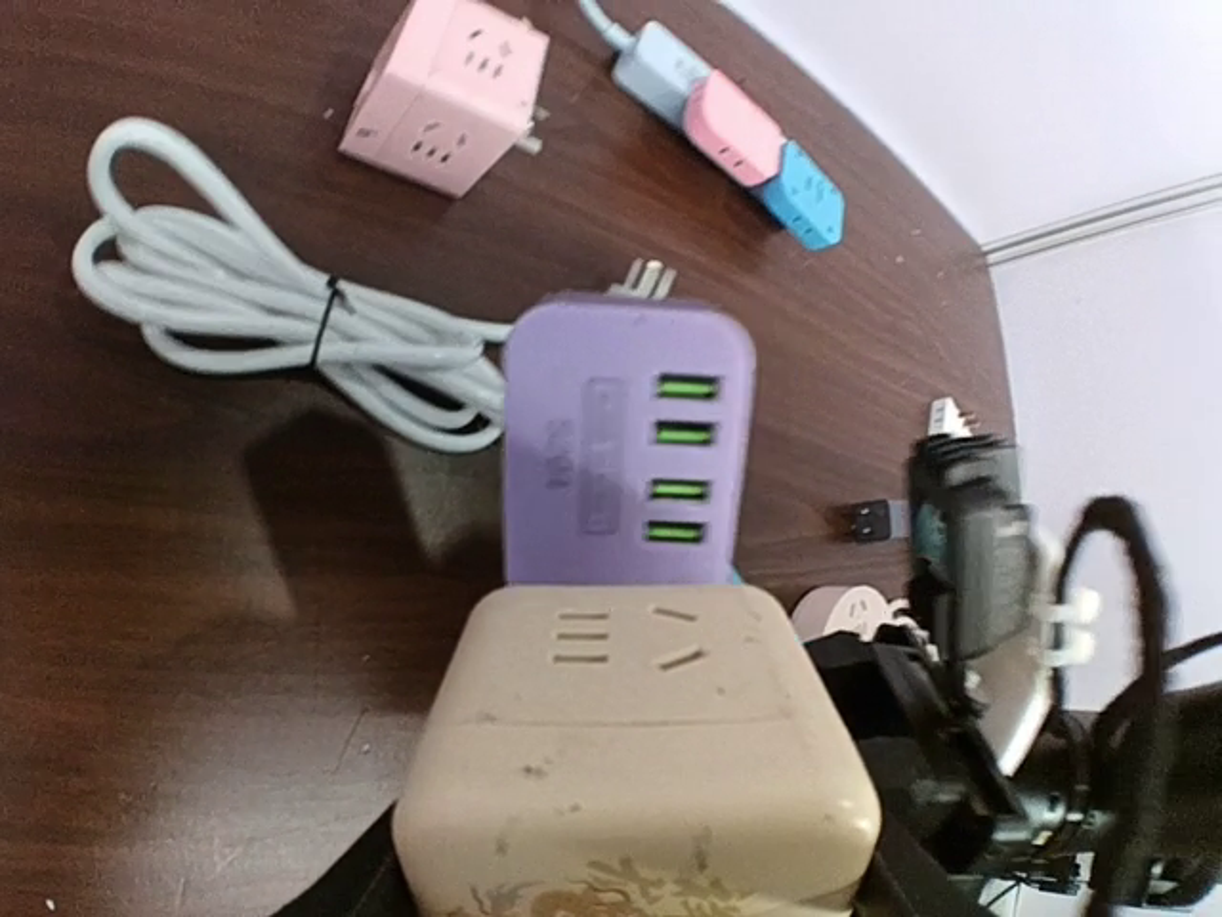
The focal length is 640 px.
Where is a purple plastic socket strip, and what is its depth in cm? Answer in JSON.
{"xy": [631, 392], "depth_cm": 11.9}
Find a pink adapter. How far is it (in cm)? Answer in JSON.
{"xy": [728, 125], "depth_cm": 32.8}
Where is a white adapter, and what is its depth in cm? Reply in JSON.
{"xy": [638, 749], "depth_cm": 6.9}
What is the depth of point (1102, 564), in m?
0.660
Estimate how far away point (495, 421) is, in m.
0.251
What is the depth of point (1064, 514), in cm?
71.0
